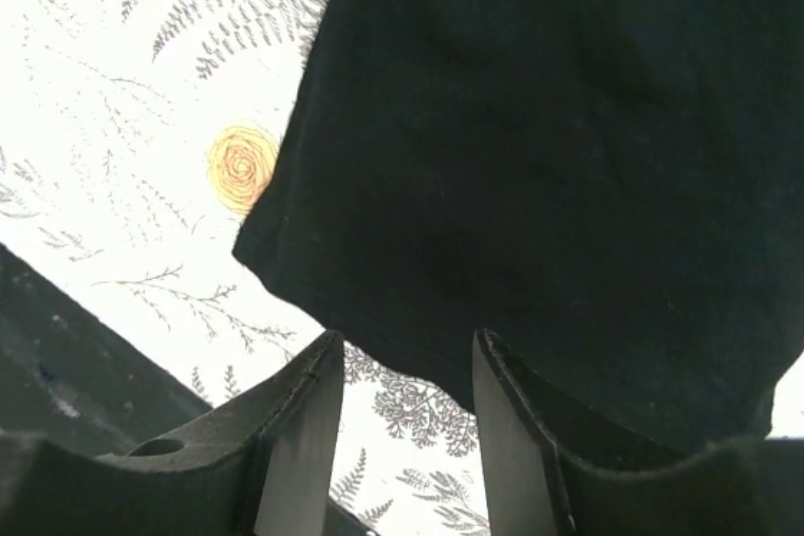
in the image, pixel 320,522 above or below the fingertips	below
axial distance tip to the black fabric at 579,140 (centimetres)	6.1
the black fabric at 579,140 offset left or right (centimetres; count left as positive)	-5.2
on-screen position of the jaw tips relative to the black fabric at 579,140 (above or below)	below
